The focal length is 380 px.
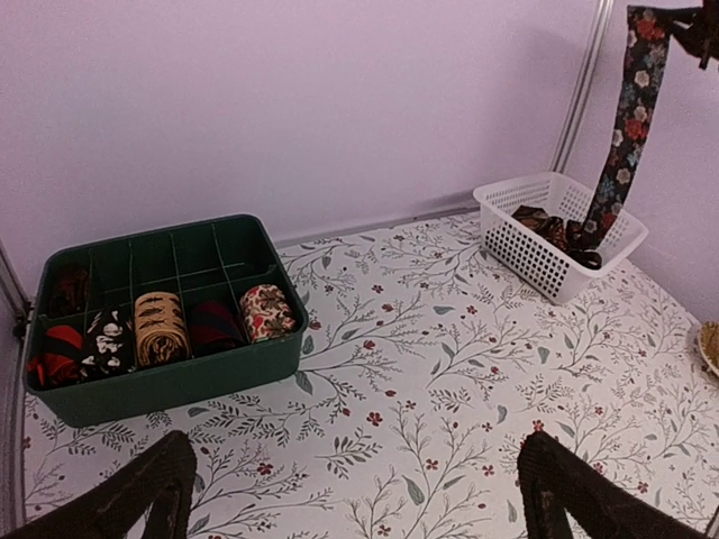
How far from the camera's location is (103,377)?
297 millimetres

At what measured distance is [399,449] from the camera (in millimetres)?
360

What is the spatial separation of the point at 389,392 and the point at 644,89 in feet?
1.831

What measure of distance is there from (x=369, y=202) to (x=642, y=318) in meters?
0.558

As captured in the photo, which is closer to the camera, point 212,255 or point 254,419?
point 254,419

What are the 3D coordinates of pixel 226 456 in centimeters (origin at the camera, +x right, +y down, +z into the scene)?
(-12.7, 19.0, 33.1)

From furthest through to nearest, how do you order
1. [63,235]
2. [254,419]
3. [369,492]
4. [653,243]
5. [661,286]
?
1. [653,243]
2. [661,286]
3. [63,235]
4. [254,419]
5. [369,492]

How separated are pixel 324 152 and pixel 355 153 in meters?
0.057

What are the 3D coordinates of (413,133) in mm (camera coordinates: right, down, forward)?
(101, -229, 639)

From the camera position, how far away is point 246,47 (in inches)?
16.86

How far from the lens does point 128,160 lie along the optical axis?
1.438 feet

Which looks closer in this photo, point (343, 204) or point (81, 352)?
point (81, 352)

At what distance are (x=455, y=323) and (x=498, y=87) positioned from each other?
0.474m

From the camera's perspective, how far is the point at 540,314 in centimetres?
54.6

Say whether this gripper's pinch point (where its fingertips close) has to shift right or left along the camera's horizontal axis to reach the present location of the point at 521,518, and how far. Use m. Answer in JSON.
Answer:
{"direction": "right", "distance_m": 0.166}

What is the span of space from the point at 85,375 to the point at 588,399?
0.585m

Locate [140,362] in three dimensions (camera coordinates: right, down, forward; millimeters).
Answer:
(-218, 100, 340)

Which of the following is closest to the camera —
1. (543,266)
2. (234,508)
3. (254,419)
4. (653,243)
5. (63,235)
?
(234,508)

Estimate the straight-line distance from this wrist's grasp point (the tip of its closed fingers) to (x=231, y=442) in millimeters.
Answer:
306

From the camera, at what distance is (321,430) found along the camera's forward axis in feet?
1.212

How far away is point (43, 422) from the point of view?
304 millimetres

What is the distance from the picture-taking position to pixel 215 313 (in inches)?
14.54

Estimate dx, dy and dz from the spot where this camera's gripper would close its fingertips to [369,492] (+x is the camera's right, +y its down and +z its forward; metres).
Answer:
(0.012, 0.165, 0.227)

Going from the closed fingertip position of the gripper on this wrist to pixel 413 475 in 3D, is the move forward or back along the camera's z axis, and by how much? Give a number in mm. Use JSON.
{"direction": "forward", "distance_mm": 245}

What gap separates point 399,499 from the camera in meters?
0.317

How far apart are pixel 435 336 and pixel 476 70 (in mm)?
480

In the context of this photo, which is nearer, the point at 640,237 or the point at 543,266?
the point at 543,266
